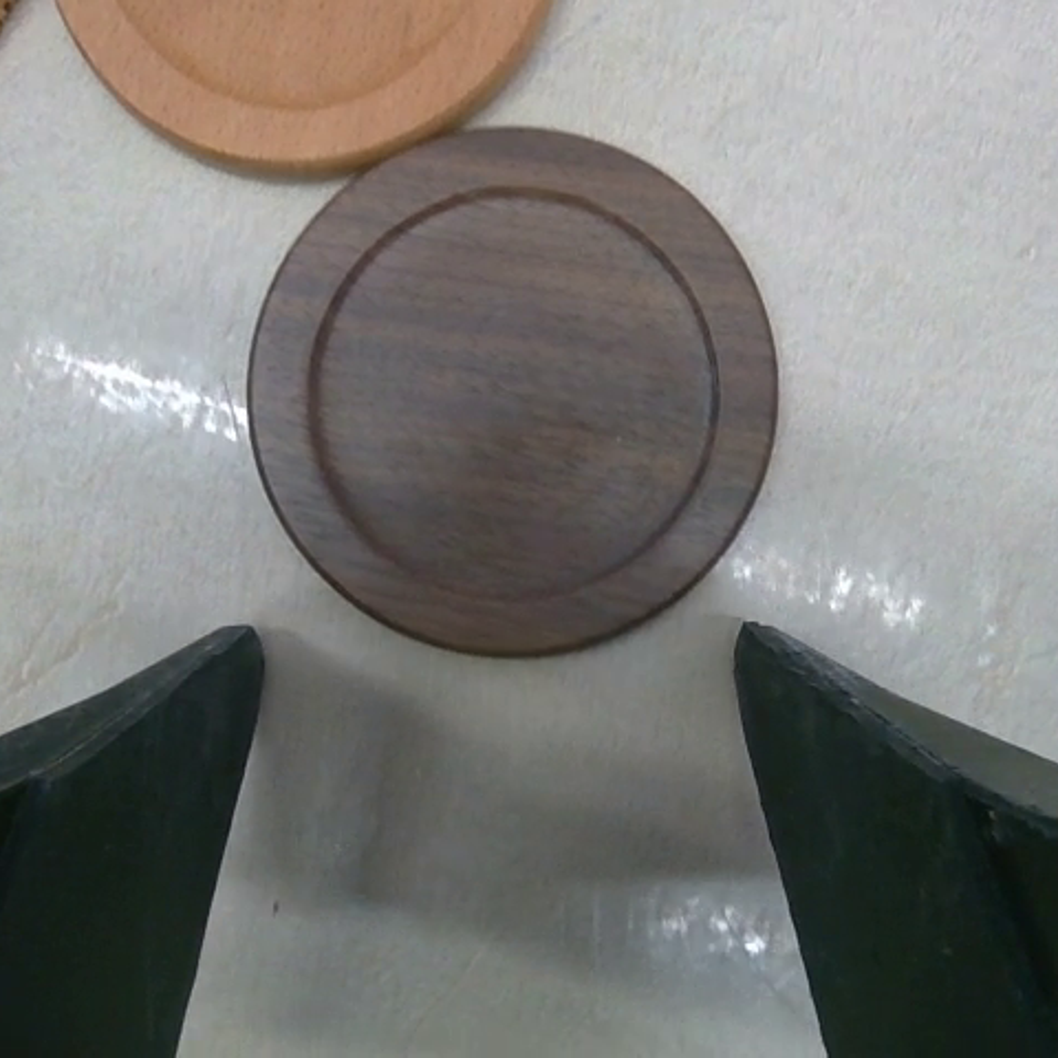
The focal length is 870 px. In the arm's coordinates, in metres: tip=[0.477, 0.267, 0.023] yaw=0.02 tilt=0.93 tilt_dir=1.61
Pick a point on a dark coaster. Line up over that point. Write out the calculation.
Dark coaster: at (514, 380)
Going straight down, the gripper lands at: (496, 646)
Gap right in the picture ≈ 0.003 m
Gap up in the picture ≈ 0.046 m
Picture right, in the arm's axes = (cos(yaw), sin(yaw)) = (cos(0.02), sin(0.02)) = (1.000, 0.020)
Picture up, in the arm's axes = (-sin(yaw), cos(yaw)) = (-0.020, 1.000)
Move = gap right × picture right + gap up × picture up = 0.003 × (1.000, 0.020) + 0.046 × (-0.020, 1.000) = (0.002, 0.046) m
Target = tip + move = (0.477, 0.267) + (0.002, 0.046) = (0.479, 0.313) m
Length of the move = √(0.002² + 0.046²) = 0.046 m
Lined up before the move (within 0.02 m)? 0.046 ≥ 0.02, so no
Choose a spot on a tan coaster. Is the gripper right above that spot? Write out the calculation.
Tan coaster: at (303, 87)
Going straight down, the gripper lands at: (496, 646)
Gap right in the picture ≈ -0.033 m
Gap up in the picture ≈ 0.097 m
Picture right, in the arm's axes = (cos(yaw), sin(yaw)) = (cos(0.02), sin(0.02)) = (1.000, 0.020)
Picture up, in the arm's axes = (-sin(yaw), cos(yaw)) = (-0.020, 1.000)
Move = gap right × picture right + gap up × picture up = -0.033 × (1.000, 0.020) + 0.097 × (-0.020, 1.000) = (-0.035, 0.096) m
Target = tip + move = (0.477, 0.267) + (-0.035, 0.096) = (0.442, 0.363) m
Length of the move = √((-0.035)² + 0.096²) = 0.102 m
Lined up (within 0.02 m)? 0.102 ≥ 0.02, so no
